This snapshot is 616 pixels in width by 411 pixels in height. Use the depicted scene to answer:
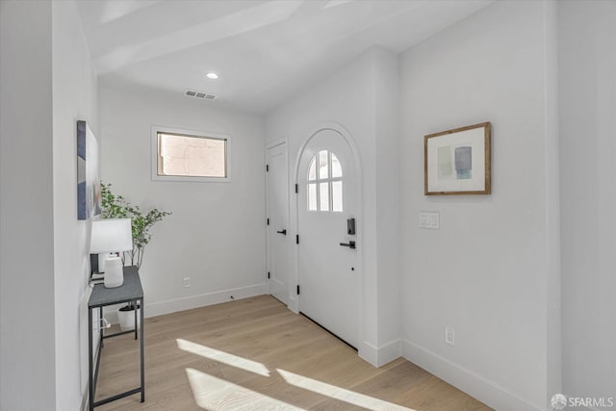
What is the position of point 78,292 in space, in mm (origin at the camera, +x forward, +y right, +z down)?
(1763, -1366, 515)

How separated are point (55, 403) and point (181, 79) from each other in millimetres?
2707

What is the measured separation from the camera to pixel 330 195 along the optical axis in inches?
115

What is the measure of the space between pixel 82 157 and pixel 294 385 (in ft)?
6.70

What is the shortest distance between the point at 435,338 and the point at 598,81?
1.89 metres

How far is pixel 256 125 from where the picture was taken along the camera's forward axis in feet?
13.6

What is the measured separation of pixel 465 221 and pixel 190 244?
3052 mm

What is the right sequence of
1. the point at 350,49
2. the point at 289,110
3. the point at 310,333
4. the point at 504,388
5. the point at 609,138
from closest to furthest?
the point at 609,138 < the point at 504,388 < the point at 350,49 < the point at 310,333 < the point at 289,110

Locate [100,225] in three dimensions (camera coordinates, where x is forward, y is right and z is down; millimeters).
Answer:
(2123, -1486, 145)

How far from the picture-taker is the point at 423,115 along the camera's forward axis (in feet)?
7.53

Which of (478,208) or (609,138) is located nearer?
(609,138)

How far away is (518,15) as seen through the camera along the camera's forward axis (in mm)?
1742

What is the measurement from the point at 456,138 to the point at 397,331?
1615 mm

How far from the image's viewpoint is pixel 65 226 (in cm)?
144

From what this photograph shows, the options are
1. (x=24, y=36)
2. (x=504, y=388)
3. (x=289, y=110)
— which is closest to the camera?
(x=24, y=36)

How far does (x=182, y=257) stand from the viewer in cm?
363

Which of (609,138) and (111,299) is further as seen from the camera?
(111,299)

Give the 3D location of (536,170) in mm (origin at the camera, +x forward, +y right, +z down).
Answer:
(1669, 1288, -195)

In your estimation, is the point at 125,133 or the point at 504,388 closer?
the point at 504,388

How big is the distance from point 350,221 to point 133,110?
2732mm

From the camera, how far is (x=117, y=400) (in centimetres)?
199

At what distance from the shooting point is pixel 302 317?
338 centimetres

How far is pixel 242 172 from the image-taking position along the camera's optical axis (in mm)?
4059
